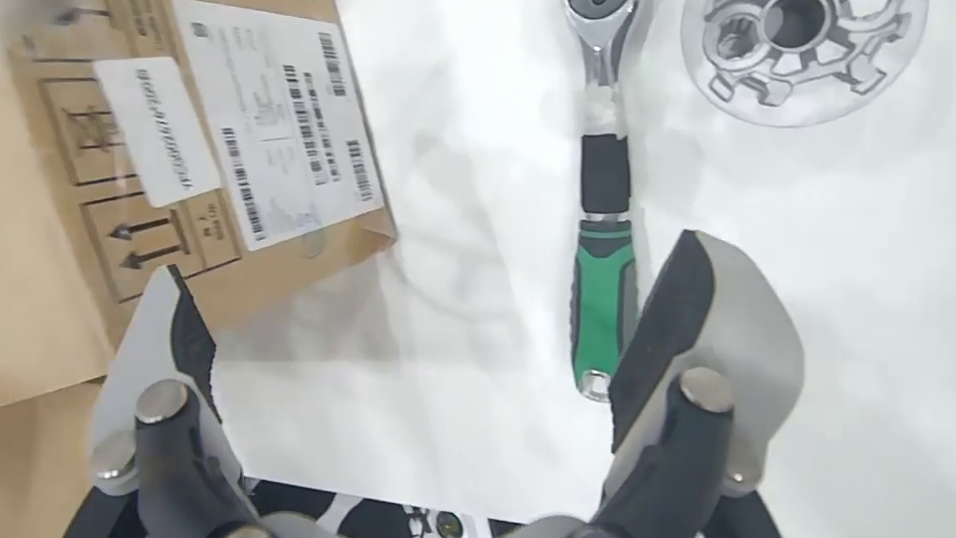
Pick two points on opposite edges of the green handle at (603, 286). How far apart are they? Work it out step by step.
Physical size ≈ 6.9 cm
Endpoints: (603, 221), (603, 374)
Apparent size = 374 - 221 = 153 px
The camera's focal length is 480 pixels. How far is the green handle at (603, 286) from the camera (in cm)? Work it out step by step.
Distance from the camera = focal length · physical size / apparent size = 480 · 6.9 / 153 = 21.6 cm
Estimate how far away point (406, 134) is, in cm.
26.0
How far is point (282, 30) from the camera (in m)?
0.219
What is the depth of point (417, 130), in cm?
25.5
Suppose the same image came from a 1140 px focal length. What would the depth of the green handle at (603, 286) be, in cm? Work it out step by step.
Distance from the camera = focal length · physical size / apparent size = 1140 · 6.9 / 153 = 51.4 cm
